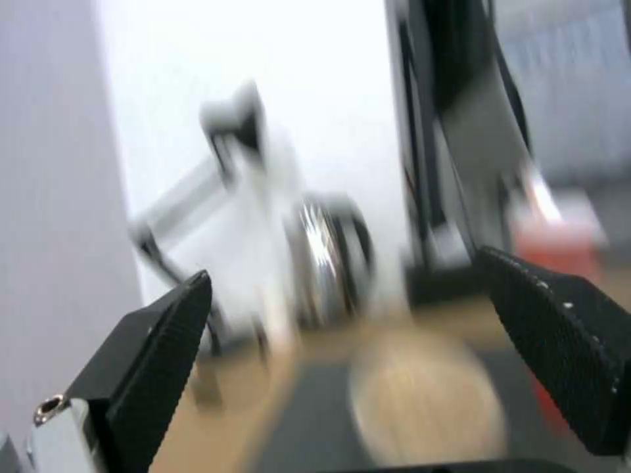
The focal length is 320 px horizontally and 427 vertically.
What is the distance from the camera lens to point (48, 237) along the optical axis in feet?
2.748

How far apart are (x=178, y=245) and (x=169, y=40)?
49.1 centimetres

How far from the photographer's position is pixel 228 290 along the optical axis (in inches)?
38.43

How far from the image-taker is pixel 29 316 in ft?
2.598

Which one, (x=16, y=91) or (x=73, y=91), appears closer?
(x=16, y=91)

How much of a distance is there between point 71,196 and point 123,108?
290 mm

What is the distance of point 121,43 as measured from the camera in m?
1.039

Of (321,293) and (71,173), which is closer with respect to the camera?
(321,293)

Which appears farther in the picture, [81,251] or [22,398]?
[81,251]

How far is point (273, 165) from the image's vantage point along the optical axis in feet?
3.066

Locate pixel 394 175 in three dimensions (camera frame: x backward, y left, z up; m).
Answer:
(-0.839, -0.211, 0.125)

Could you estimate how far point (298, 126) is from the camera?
2.999 feet

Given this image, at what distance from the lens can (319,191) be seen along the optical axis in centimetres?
89.3

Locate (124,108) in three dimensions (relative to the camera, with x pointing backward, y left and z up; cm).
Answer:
(-105.4, 62.2, 32.2)

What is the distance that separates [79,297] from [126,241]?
171mm

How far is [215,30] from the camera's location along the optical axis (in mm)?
978

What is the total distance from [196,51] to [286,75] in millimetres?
308

